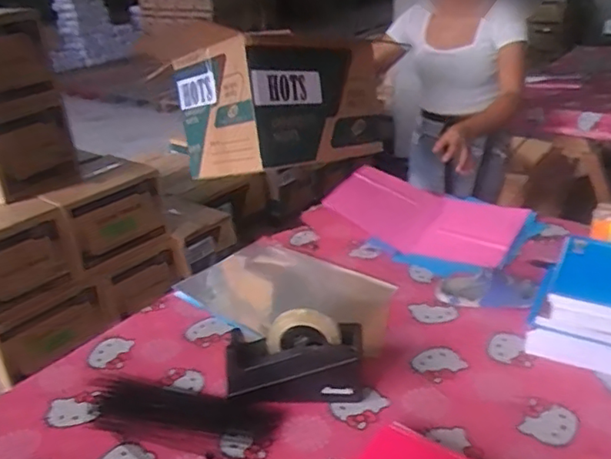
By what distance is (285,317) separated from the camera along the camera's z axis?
0.862 metres

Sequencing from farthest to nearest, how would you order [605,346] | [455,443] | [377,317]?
1. [377,317]
2. [605,346]
3. [455,443]

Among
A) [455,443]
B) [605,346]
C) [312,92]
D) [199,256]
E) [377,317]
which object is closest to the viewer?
[455,443]

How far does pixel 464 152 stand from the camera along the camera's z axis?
1507 millimetres

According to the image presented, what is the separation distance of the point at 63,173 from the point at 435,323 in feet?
5.904

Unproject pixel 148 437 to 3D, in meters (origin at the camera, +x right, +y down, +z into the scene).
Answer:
(-0.226, 0.299, 0.841)

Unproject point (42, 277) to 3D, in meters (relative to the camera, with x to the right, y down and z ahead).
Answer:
(-0.956, 0.175, 2.126)

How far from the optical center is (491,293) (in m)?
1.075

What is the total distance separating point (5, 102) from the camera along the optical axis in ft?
6.954

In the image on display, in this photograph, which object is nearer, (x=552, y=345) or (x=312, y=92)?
(x=552, y=345)

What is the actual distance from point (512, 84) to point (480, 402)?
50.41 inches

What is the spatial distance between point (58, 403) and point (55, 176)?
1559mm

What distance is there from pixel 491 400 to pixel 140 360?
572 millimetres

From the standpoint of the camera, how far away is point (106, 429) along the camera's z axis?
2.844 ft

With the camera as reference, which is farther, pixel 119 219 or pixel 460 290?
pixel 119 219

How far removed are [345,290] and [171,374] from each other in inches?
15.35

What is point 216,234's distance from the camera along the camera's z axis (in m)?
2.624

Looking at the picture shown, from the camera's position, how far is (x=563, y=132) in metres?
2.257

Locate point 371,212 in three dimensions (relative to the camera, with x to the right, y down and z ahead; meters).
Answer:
(0.172, -0.043, 1.526)

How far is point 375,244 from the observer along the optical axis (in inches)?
51.61

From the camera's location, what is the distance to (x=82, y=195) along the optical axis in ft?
7.251

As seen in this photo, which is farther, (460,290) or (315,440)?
(460,290)

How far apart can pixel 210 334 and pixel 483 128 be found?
102.0 centimetres
